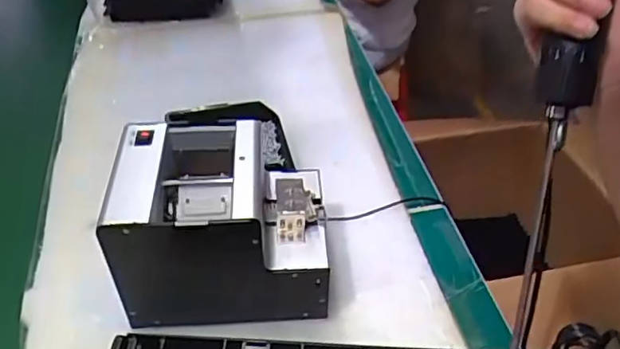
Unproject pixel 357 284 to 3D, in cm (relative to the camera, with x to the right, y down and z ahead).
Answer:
(4.6, 10.7, 54.7)

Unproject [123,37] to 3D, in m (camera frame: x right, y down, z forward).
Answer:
(-0.301, -0.221, 0.915)

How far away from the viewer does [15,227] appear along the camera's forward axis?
1.57 meters

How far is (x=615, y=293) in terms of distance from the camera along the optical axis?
954 millimetres

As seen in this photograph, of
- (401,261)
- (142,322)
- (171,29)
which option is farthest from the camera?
(171,29)

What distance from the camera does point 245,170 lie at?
0.49 meters

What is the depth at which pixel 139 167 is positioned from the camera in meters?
0.51

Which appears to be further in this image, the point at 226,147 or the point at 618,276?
the point at 618,276

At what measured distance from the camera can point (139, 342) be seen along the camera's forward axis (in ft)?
1.20

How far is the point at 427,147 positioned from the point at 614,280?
479 millimetres

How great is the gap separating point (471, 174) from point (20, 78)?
1.08 m

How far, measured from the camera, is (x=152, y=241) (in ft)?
1.43

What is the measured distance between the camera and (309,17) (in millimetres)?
946

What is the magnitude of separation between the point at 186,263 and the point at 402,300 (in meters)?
0.21

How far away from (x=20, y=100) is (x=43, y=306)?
0.96 m

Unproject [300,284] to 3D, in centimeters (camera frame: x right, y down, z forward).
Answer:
(-0.9, 9.5, 48.9)

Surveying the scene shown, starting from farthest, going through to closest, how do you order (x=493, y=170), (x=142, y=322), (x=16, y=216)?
(x=16, y=216)
(x=493, y=170)
(x=142, y=322)

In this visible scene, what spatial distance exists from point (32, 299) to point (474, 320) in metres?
0.42

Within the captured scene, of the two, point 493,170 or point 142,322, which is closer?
point 142,322

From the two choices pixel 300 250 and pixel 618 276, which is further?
pixel 618 276

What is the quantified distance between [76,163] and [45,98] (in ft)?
2.35

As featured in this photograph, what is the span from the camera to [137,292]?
47.9 centimetres

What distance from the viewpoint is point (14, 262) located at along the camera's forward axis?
159.9cm
